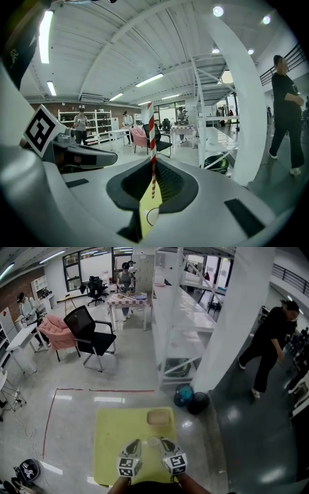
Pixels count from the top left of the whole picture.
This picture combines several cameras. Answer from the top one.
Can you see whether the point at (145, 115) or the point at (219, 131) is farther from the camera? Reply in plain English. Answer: The point at (145, 115) is further away.
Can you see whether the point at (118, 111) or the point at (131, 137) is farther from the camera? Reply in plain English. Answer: The point at (118, 111) is further away.
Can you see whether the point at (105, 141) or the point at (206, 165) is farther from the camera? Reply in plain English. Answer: The point at (105, 141) is further away.
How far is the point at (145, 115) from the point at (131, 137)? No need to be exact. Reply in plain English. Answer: My estimate is 8 ft.
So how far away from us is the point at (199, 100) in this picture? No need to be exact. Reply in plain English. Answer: Estimated at 5 ft.
